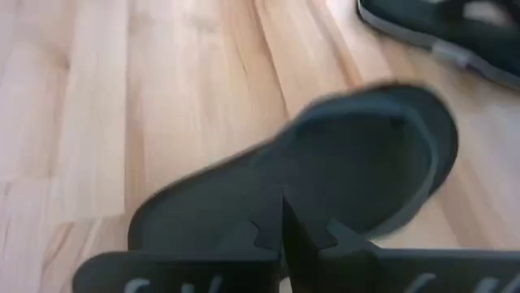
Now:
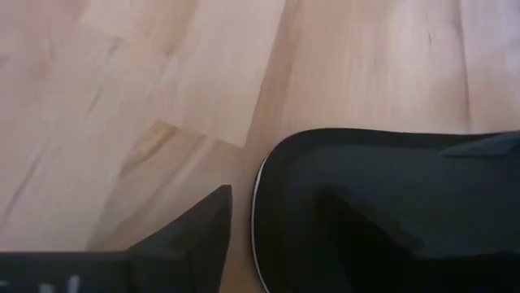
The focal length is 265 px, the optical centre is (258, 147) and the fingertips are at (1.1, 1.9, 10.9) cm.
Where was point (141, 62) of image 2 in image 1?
[32, 191]
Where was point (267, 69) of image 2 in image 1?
[125, 152]
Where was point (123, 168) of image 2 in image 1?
[42, 265]
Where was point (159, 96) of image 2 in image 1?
[53, 207]
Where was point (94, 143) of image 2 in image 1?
[17, 260]
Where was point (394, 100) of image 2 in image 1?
[227, 129]
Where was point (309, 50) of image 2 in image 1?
[153, 124]
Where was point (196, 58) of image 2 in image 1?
[70, 170]
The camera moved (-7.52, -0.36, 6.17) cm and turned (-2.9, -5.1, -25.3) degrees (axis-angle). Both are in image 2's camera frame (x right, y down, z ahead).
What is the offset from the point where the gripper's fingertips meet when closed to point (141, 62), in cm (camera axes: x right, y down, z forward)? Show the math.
Same point in image 1: (32, 191)
Lens distortion: small
Corrected for the turn = (32, 191) rotated by (2.9, 5.1, 25.3) degrees = (74, 86)
Disparity in x = 74 - 141 = -67 px
Pixels from centre = 74 - 258 = -184 px
Depth = (focal length * move right - pixels from centre * move ahead) / disparity = (265 * (-7.52) - (-184) * 6.17) / (-67) = (-1992.8 - (-1135.28)) / (-67) = -857.52 / (-67) = 12.8 cm
Right of the camera = (x - centre x) * depth / focal length = (141 - 258) * 12.8 / 265 = -5.7 cm
Down from the camera = (y - centre y) * depth / focal length = (62 - 147) * 12.8 / 265 = -4.1 cm
Offset = (right, down, depth) - fingertips = (-5.7, -4.1, 12.8) - (1.1, 1.9, 10.9) = (-6.8, -6.0, 1.9) cm
Between the fingers? no
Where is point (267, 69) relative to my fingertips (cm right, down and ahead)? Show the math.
Same point in image 1: (125, 152)
Lens distortion: small
Corrected for the turn = (125, 152) rotated by (2.9, 5.1, 25.3) degrees = (165, 89)
Disparity in x = 165 - 267 = -102 px
Pixels from centre = 165 - 258 = -93 px
Depth = (focal length * move right - pixels from centre * move ahead) / disparity = (265 * (-7.52) - (-93) * 6.17) / (-102) = (-1992.8 - (-573.81)) / (-102) = -1418.99 / (-102) = 13.9 cm
Right of the camera = (x - centre x) * depth / focal length = (267 - 258) * 13.9 / 265 = 0.5 cm
Down from the camera = (y - centre y) * depth / focal length = (69 - 147) * 13.9 / 265 = -4.1 cm
Offset = (right, down, depth) - fingertips = (0.5, -4.1, 13.9) - (1.1, 1.9, 10.9) = (-0.6, -6.0, 3.0) cm
Between the fingers? no
